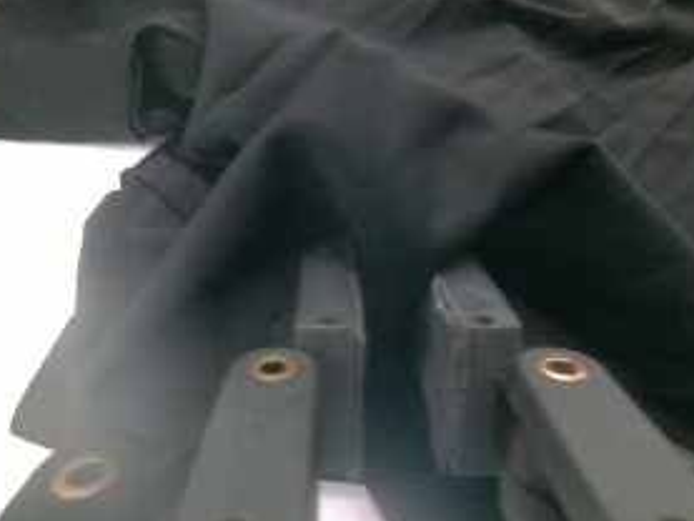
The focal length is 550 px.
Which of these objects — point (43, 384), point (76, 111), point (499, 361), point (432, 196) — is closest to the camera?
point (499, 361)

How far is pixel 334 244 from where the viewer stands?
3.97 inches

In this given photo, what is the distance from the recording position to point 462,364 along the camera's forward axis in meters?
0.076

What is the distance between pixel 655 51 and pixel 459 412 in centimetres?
16.7

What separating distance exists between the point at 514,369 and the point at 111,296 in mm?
112

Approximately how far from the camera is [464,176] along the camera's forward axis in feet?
0.316

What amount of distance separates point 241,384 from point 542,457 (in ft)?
0.117

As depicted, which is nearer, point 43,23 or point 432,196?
point 432,196

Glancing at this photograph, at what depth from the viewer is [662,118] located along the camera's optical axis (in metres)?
0.171

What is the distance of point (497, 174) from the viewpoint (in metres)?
0.095

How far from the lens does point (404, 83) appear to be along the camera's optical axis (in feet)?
0.336

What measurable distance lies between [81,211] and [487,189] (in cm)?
14.2

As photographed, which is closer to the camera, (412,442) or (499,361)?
(499,361)

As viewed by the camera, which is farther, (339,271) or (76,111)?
(76,111)

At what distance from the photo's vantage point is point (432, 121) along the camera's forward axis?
99mm

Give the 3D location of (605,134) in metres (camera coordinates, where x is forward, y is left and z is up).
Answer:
(0.170, -0.080, 0.040)

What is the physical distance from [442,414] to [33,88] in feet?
0.647

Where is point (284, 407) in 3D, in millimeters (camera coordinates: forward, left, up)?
(63, 7, -17)

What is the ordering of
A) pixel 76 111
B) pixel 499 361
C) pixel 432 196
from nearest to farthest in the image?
1. pixel 499 361
2. pixel 432 196
3. pixel 76 111

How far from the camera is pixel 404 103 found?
3.96 inches

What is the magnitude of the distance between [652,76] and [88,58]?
0.198 metres

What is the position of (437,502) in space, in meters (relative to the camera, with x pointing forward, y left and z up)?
(0.100, -0.016, -0.044)

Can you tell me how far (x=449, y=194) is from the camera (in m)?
0.096
